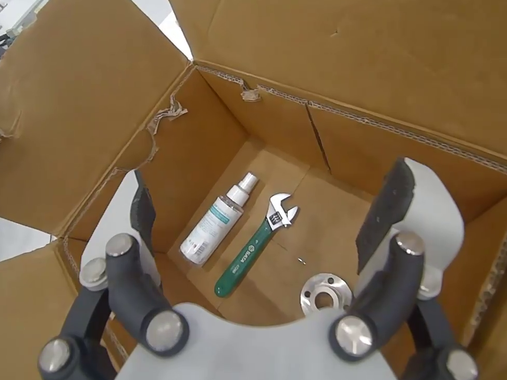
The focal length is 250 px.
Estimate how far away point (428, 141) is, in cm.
15.3
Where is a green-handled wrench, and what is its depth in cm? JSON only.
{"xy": [254, 250], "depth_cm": 31.5}
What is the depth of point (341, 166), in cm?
28.2
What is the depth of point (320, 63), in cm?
17.0
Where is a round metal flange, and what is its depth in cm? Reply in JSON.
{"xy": [323, 294], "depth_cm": 26.0}
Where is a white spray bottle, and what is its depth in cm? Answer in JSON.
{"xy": [220, 219], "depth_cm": 31.8}
